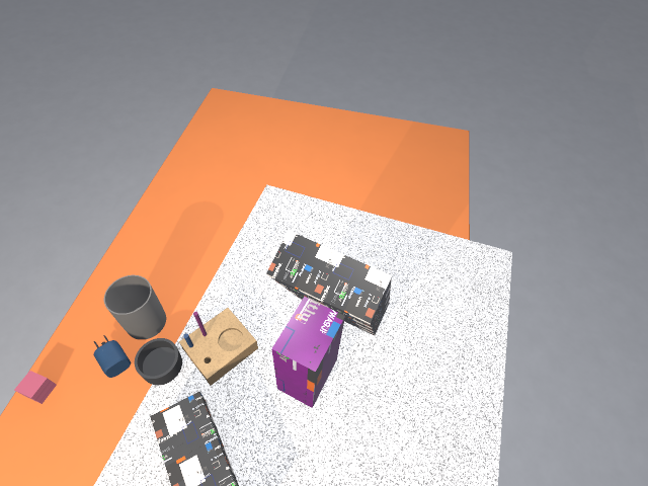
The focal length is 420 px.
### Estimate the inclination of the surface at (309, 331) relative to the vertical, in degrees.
90°

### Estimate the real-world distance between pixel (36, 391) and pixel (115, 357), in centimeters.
9.0 centimetres

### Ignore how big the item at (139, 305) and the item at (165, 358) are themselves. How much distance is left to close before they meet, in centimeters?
1.7 centimetres

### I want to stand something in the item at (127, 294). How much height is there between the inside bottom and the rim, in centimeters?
7.3 centimetres

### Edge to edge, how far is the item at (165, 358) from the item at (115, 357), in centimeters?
1.1 centimetres

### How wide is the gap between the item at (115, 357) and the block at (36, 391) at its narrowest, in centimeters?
5.2 centimetres

